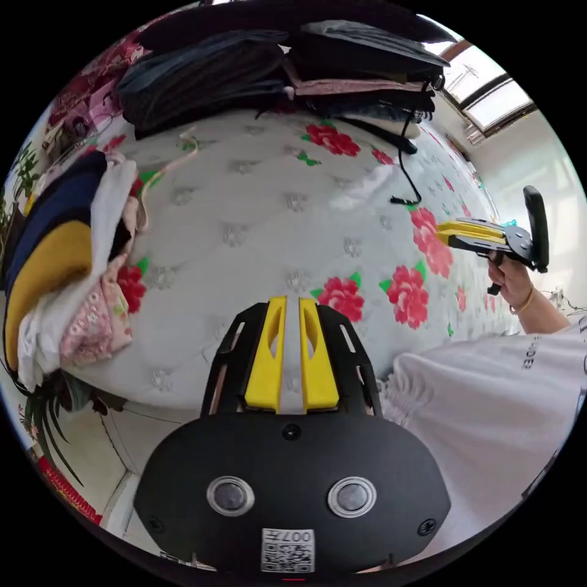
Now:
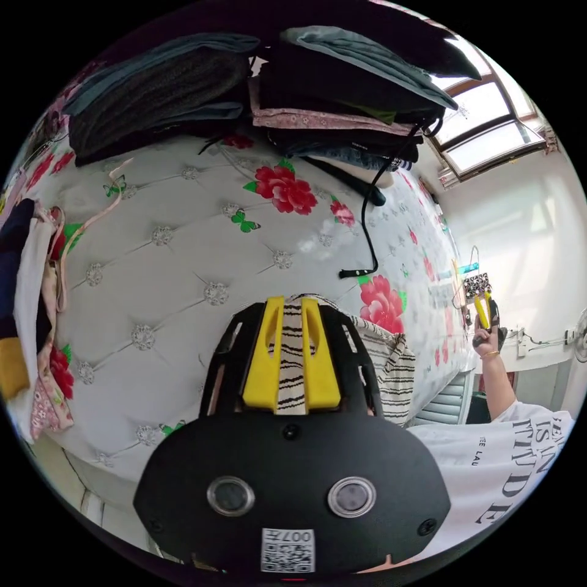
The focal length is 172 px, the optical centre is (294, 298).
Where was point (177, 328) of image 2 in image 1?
[267, 228]
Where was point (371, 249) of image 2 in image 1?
[413, 187]
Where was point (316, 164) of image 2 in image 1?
[351, 123]
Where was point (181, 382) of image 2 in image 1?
[271, 272]
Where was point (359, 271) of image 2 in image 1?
[406, 201]
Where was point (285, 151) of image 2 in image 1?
[324, 113]
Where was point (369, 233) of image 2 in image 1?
[408, 175]
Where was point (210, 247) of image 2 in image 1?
[286, 175]
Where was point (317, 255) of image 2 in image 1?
[369, 185]
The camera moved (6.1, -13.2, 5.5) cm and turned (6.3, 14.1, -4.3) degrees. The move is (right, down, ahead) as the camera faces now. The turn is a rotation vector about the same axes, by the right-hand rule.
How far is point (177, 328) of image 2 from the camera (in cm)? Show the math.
Same point in image 1: (267, 228)
Lens distortion: too large to triangulate
Depth ≈ 20.3 cm
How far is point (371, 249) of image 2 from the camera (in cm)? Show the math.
Same point in image 1: (413, 187)
Lens distortion: too large to triangulate
Depth ≈ 44.9 cm
